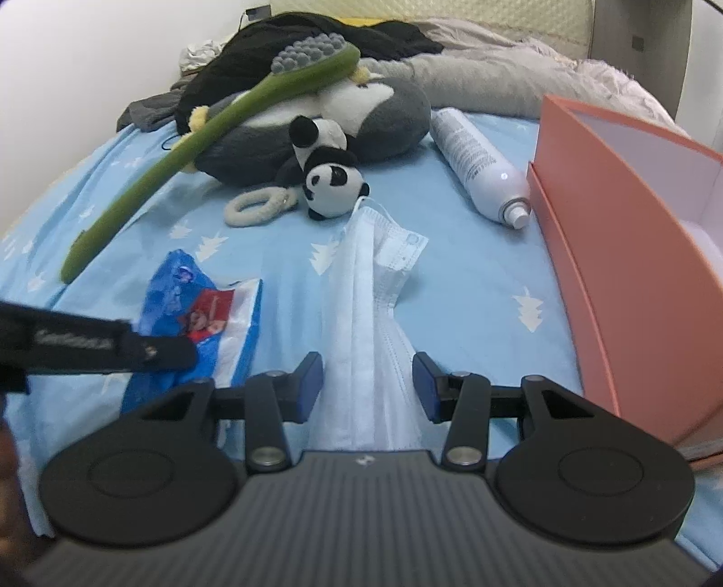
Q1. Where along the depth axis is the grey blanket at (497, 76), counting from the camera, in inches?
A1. Depth: 19.8 in.

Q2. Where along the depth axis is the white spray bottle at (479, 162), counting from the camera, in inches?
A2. Depth: 12.2 in.

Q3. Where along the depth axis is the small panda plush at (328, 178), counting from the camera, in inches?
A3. Depth: 11.4 in.

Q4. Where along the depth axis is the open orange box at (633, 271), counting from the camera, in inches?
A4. Depth: 5.5 in.

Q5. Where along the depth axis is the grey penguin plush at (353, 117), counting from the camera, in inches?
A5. Depth: 13.8 in.

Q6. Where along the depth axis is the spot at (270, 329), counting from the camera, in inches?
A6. Depth: 8.8 in.

